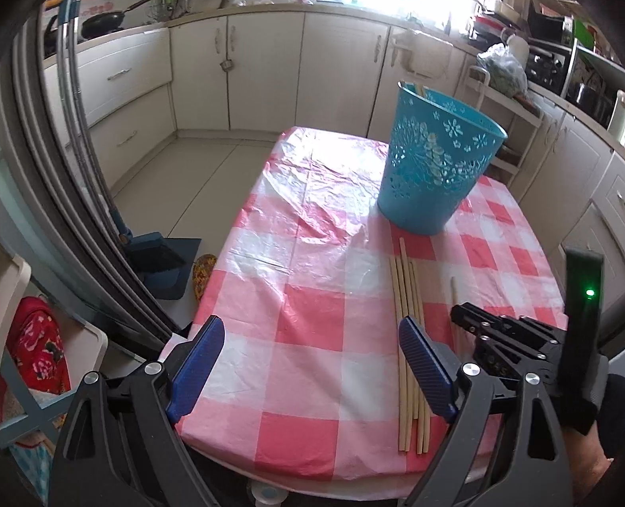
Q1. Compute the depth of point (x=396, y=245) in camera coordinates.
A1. Approximately 27.0 cm.

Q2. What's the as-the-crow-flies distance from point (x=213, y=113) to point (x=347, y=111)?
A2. Best guess: 72.4 cm.

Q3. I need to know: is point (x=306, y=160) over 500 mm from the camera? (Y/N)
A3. N

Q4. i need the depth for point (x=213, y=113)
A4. Point (x=213, y=113) sits about 111.3 cm away.

